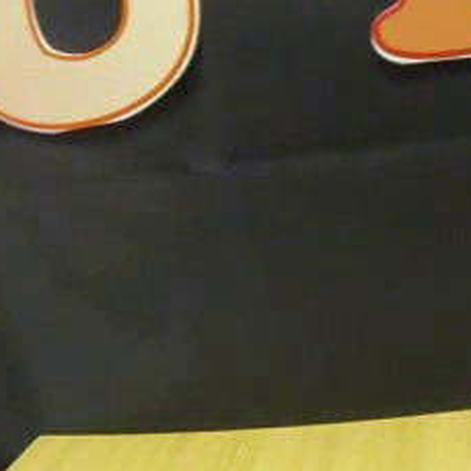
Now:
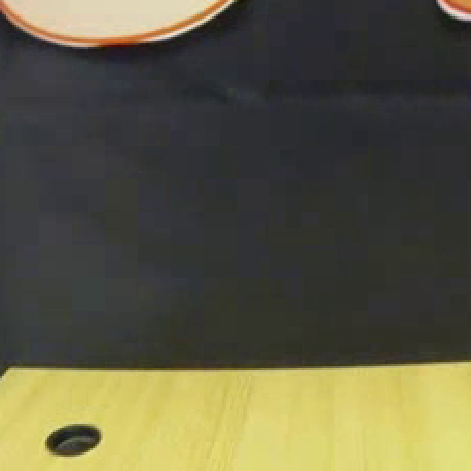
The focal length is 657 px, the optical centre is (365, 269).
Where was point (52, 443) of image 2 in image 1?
out of view
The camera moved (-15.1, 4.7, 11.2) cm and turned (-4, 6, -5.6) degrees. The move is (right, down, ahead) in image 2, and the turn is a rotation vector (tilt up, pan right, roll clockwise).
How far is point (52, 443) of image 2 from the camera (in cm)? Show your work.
Same point in image 1: out of view, so can't triangulate
Depth ≈ 42.0 cm
